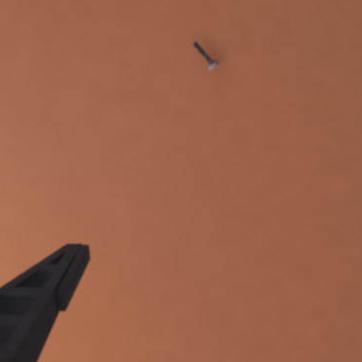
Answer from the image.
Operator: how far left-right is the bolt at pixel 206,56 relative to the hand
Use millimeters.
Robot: Left 25 millimeters.
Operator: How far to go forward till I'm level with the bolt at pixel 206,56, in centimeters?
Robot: 22.5 centimeters.
